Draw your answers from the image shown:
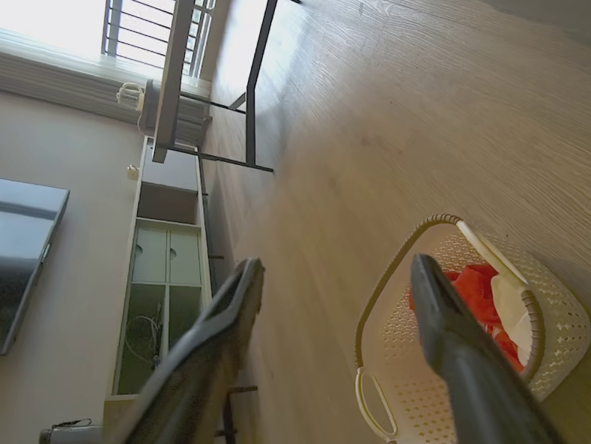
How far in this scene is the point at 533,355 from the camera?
0.331 metres

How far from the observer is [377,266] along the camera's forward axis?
82.0 cm

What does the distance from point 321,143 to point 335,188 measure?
0.204m

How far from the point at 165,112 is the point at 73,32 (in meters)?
2.842

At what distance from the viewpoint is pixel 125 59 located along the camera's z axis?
3.639 metres

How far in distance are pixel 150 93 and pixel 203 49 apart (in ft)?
2.602

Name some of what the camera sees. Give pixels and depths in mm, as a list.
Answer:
- black-legged table (207, 73): 3746 mm

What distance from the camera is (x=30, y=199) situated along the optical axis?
2.256 meters

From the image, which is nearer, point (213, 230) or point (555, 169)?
point (555, 169)

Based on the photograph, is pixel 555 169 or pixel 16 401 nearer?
pixel 555 169

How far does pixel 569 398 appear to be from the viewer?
0.417 meters

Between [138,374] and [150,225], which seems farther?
[150,225]

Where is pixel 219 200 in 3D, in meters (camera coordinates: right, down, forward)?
(-0.496, -0.141, 2.532)

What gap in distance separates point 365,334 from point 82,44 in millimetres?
4006

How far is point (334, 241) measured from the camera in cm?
101.8

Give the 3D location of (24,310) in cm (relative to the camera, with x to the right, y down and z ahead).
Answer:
(-116.0, 37.7, 171.0)

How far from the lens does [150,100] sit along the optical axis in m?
3.171

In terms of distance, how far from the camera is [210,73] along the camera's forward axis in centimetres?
373.0
